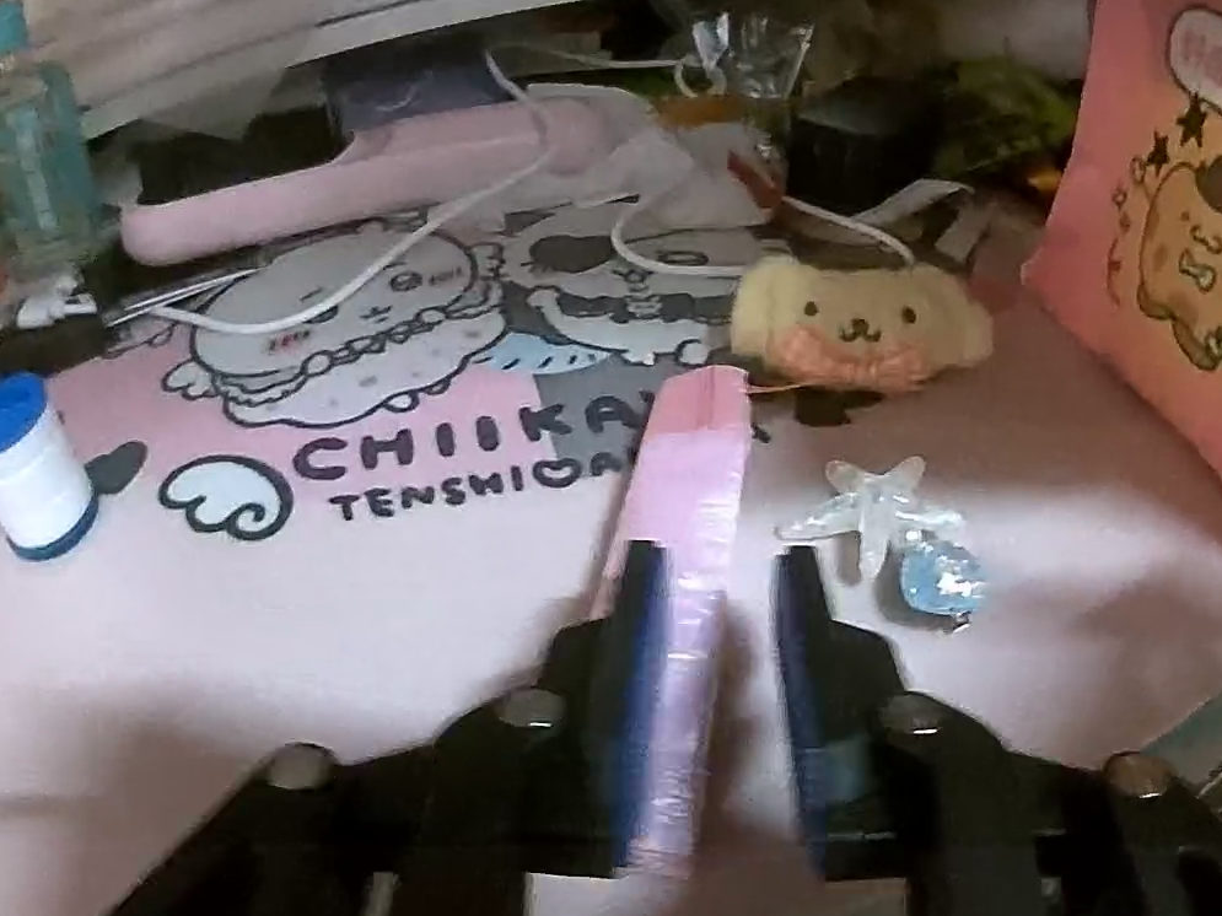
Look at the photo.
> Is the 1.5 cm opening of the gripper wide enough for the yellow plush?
nope
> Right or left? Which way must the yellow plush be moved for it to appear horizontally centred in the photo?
left
